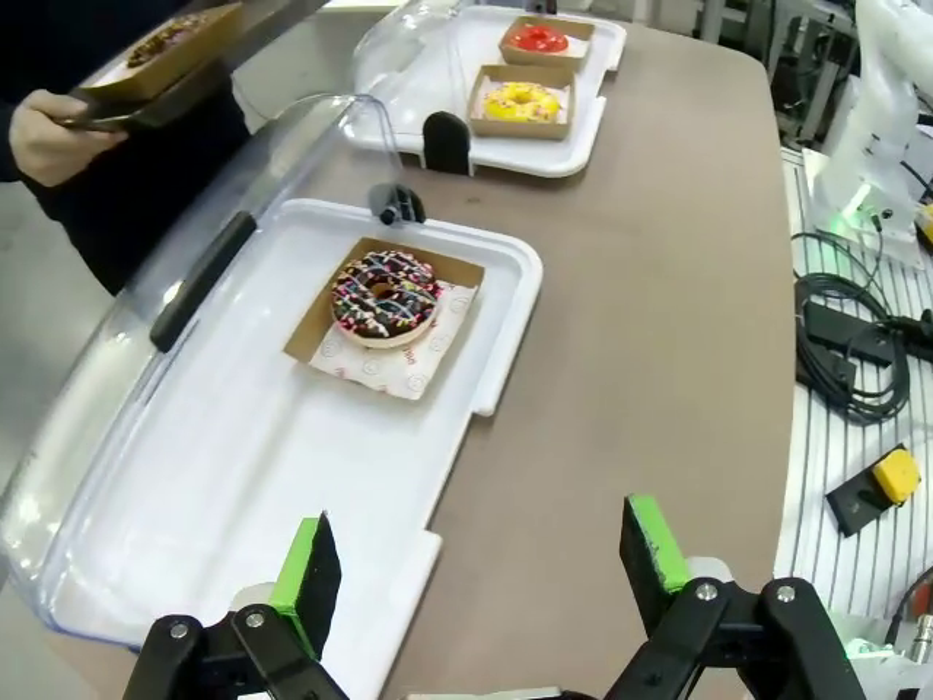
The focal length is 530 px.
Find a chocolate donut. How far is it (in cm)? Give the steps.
Position in the image: (384, 295)
Edges: (331, 298), (438, 298)
Size in pixels = 438 - 331 = 107 px
True size ≈ 9.2 cm
Distance = focal length × true size / size in pixels = 530 × 9.2 / 107 = 45.6 cm
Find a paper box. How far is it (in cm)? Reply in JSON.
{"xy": [556, 79], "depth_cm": 64.8}
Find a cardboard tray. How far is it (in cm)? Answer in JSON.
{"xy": [182, 57], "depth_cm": 34.0}
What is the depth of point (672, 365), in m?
0.437
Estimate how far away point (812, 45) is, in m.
1.679
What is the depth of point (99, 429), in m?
0.246
